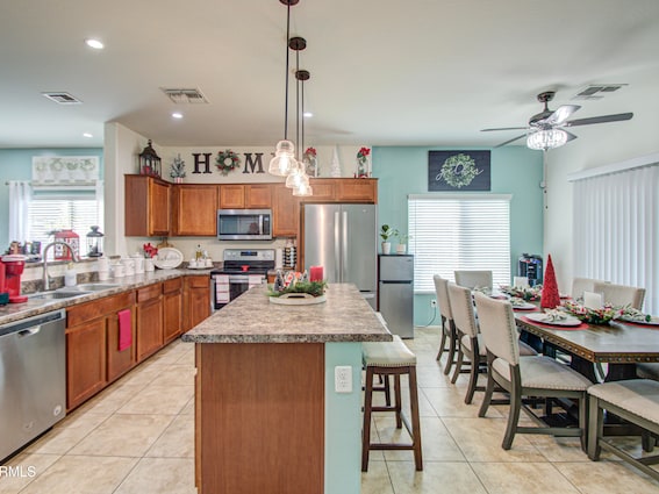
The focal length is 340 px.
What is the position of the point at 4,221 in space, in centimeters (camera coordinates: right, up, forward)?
(-526, 41, 538)

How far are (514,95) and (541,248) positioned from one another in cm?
285

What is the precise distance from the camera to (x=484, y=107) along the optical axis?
3.70 metres

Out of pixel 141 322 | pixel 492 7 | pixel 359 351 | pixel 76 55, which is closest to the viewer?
pixel 359 351

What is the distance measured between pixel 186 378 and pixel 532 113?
4701 mm

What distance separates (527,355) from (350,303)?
1.65 meters

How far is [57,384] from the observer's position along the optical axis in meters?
2.37

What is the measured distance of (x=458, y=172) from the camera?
5.27 m

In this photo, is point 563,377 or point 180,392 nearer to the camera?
point 563,377

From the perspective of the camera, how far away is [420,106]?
3.67m

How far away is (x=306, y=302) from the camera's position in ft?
7.08

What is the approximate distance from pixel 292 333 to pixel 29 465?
197 centimetres

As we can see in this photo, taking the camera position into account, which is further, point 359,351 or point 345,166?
point 345,166

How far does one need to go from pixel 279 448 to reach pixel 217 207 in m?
4.08

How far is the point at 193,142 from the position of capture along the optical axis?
16.6ft

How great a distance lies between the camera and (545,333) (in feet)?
7.44

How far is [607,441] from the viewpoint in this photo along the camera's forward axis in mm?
2200

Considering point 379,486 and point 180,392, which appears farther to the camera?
point 180,392

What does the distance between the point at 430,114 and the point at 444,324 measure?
2.39 metres

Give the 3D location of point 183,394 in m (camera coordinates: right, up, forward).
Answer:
(-1.30, -1.30, 2.96)

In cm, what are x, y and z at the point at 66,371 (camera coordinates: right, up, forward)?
(-195, -92, 248)

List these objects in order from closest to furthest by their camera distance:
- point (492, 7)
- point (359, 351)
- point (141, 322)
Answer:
point (359, 351)
point (492, 7)
point (141, 322)

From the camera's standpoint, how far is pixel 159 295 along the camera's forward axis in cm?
394
